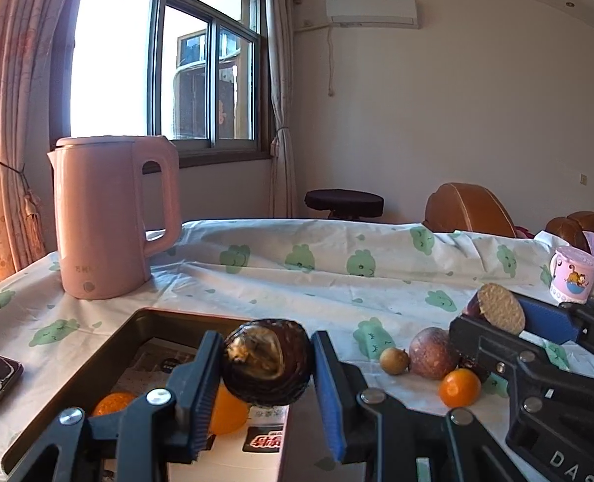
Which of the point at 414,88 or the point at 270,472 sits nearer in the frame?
the point at 270,472

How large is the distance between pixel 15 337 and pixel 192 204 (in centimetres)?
141.7

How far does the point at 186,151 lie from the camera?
152.9cm

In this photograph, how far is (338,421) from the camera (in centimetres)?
7.0

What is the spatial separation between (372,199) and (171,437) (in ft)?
7.215

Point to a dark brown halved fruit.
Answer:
(267, 362)

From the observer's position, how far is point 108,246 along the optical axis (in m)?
0.330

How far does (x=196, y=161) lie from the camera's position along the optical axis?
154.9 centimetres

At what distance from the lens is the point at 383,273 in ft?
1.442

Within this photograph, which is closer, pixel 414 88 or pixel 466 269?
pixel 466 269

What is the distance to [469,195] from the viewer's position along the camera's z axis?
53.41 inches

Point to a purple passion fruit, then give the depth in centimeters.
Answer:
(435, 352), 22.1 centimeters

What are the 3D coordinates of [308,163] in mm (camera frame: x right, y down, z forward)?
(105, -686, 2618)

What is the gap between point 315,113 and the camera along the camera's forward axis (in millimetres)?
2485

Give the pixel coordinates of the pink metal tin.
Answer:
(77,394)

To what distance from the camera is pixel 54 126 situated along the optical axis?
746mm

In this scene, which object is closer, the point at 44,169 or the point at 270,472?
the point at 270,472

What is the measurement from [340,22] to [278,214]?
1818mm

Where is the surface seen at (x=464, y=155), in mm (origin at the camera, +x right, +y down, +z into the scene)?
(1401, -723, 2165)

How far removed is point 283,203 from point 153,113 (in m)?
1.338

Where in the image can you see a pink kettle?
[111, 217]

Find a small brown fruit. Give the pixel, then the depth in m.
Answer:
[394, 360], 0.236 m
